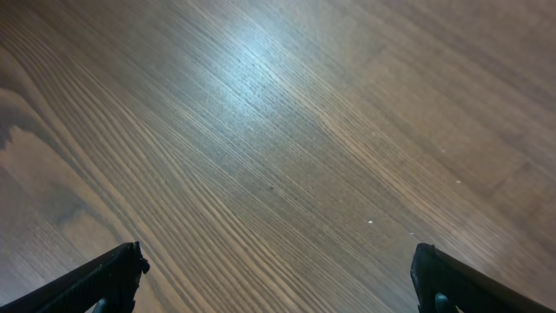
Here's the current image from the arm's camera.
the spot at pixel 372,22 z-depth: 0.277 metres.
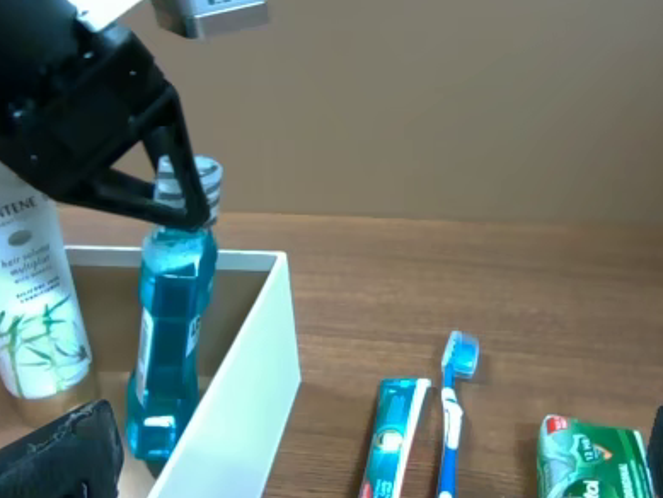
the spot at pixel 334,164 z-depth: 0.620 metres.
